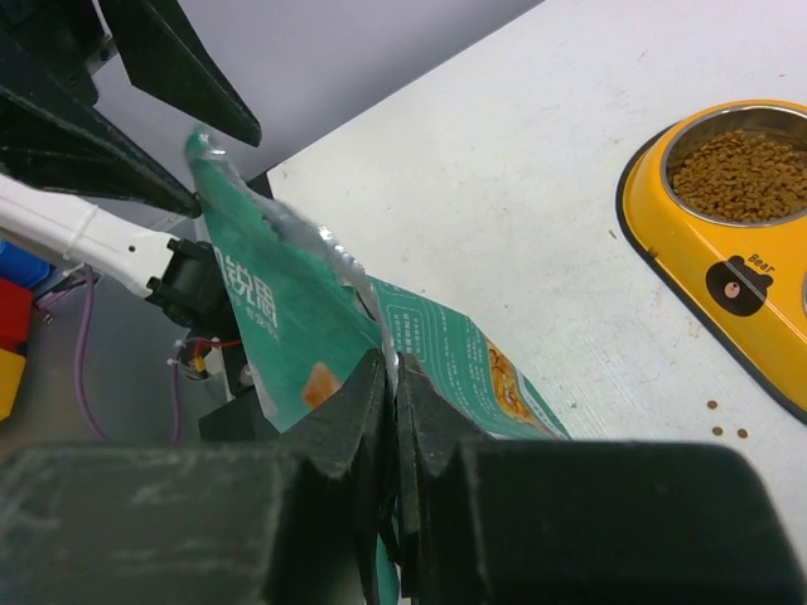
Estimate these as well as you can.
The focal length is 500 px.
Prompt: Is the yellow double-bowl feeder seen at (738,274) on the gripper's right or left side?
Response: right

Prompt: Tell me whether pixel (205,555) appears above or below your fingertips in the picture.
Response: below

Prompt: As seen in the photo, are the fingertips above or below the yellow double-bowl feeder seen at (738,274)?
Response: below

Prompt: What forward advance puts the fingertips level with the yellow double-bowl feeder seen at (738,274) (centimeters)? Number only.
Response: 19.7

